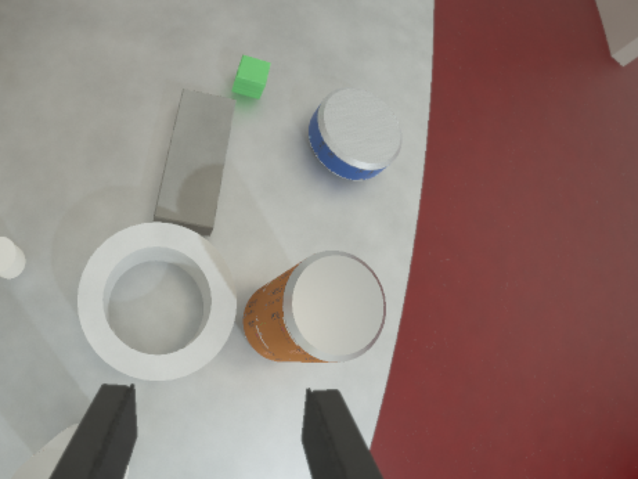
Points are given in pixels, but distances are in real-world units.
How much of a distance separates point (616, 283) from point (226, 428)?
1705 millimetres

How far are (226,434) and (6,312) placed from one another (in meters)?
0.202

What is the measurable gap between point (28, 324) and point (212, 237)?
0.166 m

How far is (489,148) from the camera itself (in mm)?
1415

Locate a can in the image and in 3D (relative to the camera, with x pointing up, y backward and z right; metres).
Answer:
[317, 310], at (-0.040, -0.260, 0.000)

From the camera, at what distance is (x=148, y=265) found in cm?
34.8

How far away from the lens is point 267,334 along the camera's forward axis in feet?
0.977

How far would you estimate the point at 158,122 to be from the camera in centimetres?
38.1

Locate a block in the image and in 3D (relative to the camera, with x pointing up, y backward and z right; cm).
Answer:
(195,162), at (6.2, -35.8, -9.7)

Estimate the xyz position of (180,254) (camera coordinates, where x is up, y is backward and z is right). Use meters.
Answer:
(-0.010, -0.318, -0.098)

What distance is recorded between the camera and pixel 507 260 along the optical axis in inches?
52.19

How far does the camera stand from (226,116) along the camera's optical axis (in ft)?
1.240

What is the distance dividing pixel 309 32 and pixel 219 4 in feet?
0.327

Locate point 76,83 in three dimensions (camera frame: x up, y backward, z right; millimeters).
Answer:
(147, -363, -214)

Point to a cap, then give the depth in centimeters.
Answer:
(3, 258), 28.1 centimeters

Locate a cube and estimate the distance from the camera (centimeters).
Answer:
(251,76), 39.4 centimeters

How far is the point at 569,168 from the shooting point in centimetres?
156.3

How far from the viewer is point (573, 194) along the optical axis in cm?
153.4
